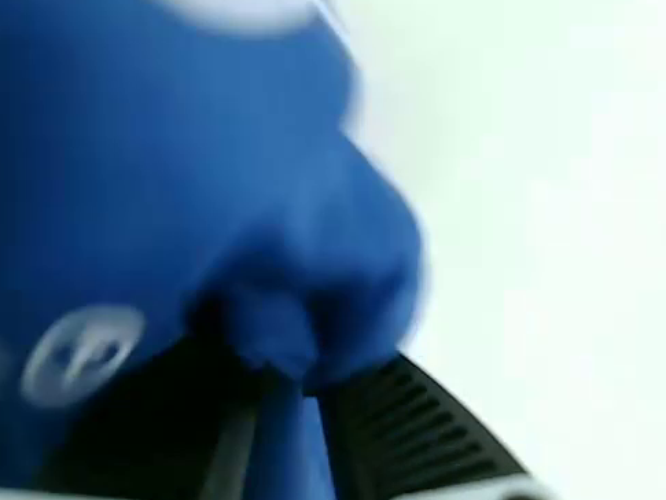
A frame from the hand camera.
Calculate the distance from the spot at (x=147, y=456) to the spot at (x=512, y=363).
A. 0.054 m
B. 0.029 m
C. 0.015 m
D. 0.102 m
D
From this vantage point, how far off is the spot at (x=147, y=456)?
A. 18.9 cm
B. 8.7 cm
B
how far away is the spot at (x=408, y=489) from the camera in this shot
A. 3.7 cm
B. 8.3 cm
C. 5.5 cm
B
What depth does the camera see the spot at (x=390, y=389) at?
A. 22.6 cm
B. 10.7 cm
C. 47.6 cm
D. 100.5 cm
B
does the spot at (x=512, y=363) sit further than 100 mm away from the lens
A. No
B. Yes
B
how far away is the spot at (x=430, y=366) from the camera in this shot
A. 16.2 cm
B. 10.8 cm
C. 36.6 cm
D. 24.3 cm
A
